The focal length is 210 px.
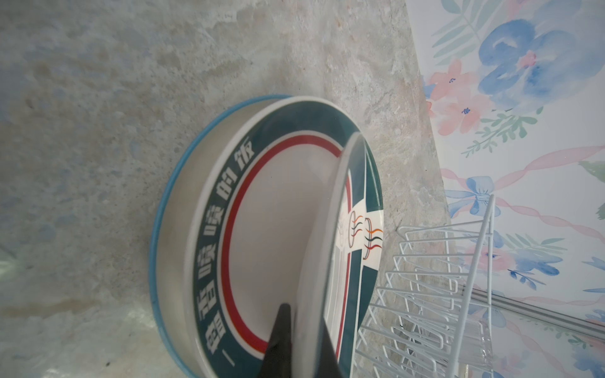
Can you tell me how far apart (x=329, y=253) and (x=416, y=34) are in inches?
17.36

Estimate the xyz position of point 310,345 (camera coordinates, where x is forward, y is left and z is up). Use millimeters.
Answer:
(69, -4, -46)

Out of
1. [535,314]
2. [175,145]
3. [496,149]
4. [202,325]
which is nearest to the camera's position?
[202,325]

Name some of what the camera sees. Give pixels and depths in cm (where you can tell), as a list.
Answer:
- floral wall (523,98): 36.0 cm
- grey marbled table (98,130): 10.2 cm
- white wire rack (441,294)
- plate (324,235)

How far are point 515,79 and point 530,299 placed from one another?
0.75 m

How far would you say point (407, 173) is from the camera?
0.37 meters

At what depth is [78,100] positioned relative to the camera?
9.7 centimetres

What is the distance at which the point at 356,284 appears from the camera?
21.0 centimetres

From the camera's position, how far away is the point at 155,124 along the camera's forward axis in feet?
0.38

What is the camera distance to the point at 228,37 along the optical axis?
0.14m

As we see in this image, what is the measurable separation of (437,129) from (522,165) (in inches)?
6.86

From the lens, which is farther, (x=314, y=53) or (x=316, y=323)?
(x=314, y=53)

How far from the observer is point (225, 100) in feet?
0.47

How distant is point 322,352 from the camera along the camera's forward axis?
0.07 m

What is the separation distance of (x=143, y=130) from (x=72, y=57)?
3.6 cm

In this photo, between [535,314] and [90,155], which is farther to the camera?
[535,314]

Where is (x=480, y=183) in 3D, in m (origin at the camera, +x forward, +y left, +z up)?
(0.508, -0.440, 0.024)

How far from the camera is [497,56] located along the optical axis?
340mm
